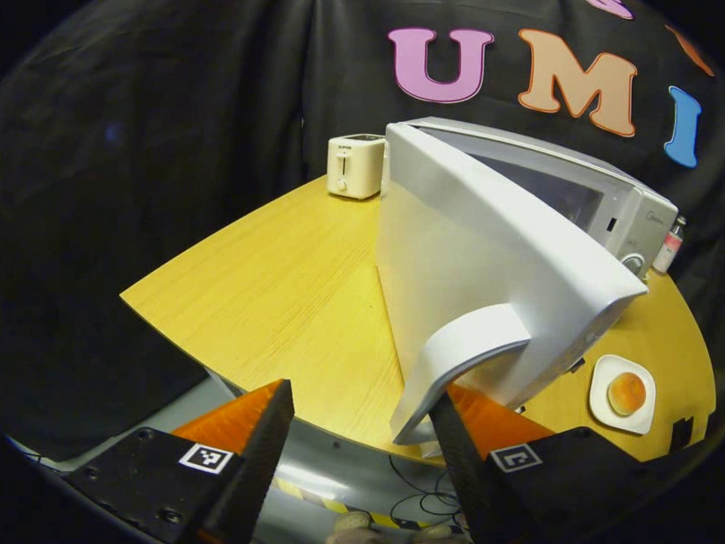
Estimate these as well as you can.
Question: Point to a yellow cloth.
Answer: I can't see the yellow cloth here.

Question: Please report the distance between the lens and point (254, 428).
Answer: 9 centimetres.

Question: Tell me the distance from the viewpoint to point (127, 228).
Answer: 49 centimetres.

